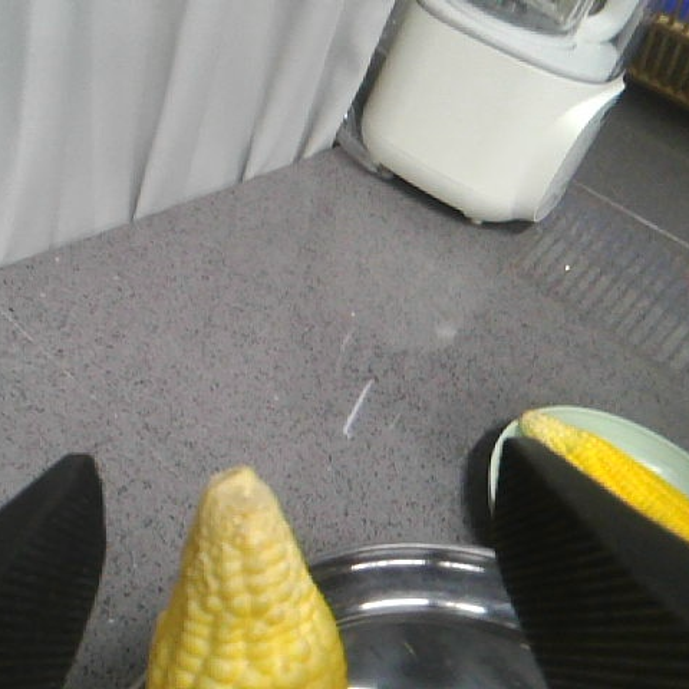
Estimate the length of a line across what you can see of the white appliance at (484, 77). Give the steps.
True span ~ 19.7 cm
Edges: (395, 38), (597, 127)
Span in the image = sqrt((597 - 395)**2 + (127 - 38)**2) = 221 px
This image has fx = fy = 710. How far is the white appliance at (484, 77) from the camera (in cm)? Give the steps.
Distance = focal length * true span / span in the image = 710 * 19.7 / 221 = 63.3 cm
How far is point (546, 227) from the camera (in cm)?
73.5
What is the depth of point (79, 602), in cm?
10.7
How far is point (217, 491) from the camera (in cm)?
12.5
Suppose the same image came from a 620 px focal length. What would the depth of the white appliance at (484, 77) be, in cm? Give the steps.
Distance = focal length * true span / span in the image = 620 * 19.7 / 221 = 55.3 cm
